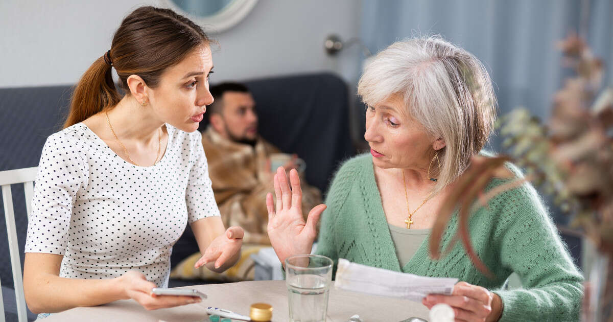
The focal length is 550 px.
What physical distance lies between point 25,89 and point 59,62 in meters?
0.38

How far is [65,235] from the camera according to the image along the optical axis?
117 centimetres

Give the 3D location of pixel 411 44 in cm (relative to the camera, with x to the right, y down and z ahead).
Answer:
(25, -28, 132)

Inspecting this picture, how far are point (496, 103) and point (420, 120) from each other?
27cm

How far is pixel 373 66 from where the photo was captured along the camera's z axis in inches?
51.7

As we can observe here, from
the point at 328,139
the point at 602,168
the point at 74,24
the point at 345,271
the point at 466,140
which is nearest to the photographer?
the point at 602,168

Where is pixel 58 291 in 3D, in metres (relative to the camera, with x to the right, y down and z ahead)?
(-0.48, 0.25, 1.06)

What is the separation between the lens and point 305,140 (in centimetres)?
307

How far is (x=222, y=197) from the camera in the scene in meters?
2.54

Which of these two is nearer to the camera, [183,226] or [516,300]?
[516,300]

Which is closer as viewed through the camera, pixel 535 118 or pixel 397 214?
pixel 535 118

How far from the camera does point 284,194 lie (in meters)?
1.24

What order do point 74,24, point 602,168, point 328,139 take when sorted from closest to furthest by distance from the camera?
point 602,168 → point 74,24 → point 328,139

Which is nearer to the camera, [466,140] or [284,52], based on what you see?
[466,140]

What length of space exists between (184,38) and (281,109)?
1705mm

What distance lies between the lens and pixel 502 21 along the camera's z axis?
9.89 ft

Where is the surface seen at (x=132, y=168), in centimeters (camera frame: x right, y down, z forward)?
(-42, 2, 133)

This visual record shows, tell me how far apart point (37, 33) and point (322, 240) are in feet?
5.43

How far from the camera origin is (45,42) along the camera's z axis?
2.36 meters

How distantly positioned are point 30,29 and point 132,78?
1300 mm

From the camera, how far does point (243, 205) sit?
2.56m

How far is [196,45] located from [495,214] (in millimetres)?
799

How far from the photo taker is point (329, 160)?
3.08 meters
